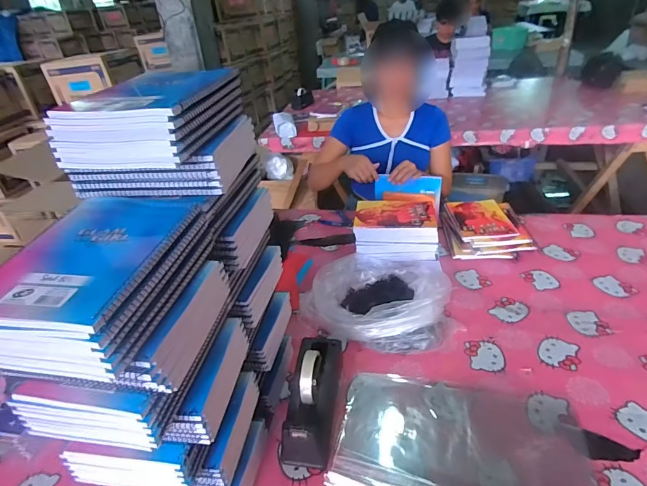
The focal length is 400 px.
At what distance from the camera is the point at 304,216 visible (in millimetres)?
1399

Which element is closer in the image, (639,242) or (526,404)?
(526,404)

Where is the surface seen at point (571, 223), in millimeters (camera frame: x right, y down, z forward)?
(763, -60, 1229)

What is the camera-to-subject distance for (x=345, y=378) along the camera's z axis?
2.585 ft

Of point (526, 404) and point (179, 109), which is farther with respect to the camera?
point (526, 404)

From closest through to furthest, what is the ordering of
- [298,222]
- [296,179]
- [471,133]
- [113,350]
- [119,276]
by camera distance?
[113,350]
[119,276]
[298,222]
[471,133]
[296,179]

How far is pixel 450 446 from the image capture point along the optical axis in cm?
67.0

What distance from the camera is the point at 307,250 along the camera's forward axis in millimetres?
1195

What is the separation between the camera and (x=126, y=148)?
43.9 centimetres

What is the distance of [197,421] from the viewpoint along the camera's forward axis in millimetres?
431

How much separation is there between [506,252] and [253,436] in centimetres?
80.7

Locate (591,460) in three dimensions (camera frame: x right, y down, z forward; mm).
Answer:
(419, 339, 624)

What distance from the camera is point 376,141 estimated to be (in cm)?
140.3

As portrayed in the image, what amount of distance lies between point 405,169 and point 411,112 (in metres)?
0.309

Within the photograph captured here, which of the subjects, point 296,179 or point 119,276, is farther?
point 296,179

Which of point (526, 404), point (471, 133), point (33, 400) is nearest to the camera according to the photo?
point (33, 400)

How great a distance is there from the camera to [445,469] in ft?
2.098

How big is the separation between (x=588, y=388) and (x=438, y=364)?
0.265 metres

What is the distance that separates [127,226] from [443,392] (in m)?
0.620

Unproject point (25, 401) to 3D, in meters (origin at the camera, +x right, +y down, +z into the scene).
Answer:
(-0.299, 0.159, 0.401)

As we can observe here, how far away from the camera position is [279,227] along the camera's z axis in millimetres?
1228

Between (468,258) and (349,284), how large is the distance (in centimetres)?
35.3

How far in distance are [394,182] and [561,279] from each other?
53.2 centimetres
